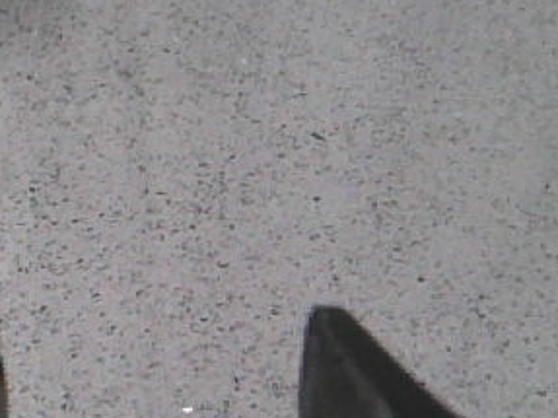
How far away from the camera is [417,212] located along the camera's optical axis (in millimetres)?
371

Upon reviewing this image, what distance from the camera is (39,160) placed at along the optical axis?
35.9cm

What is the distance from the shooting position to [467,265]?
0.36 meters

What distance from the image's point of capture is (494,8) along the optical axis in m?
0.46

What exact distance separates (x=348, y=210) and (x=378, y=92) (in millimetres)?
69

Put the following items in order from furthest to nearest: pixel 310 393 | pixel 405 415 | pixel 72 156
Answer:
pixel 72 156 > pixel 310 393 > pixel 405 415

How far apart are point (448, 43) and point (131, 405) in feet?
0.75

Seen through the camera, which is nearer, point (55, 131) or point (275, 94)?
point (55, 131)

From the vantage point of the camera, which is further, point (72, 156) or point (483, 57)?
point (483, 57)

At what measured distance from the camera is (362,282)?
0.35m

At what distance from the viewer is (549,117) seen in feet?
1.37

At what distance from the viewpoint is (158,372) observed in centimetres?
31.0

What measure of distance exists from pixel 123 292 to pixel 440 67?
0.600 ft

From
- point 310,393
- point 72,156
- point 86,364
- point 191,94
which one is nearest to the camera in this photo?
point 310,393

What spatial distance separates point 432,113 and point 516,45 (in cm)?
6.6

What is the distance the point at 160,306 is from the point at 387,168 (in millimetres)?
112

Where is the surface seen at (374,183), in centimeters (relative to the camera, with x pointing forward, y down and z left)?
(37.7, -1.0, -3.6)

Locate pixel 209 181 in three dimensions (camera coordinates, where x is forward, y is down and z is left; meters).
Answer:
(0.366, -0.010, 0.026)

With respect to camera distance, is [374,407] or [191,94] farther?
[191,94]

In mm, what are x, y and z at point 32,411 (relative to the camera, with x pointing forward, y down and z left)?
(294, 62, 76)

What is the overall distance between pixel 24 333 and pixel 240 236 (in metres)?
0.09

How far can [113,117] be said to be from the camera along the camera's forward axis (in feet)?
1.25

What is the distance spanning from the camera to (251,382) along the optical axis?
1.029 feet
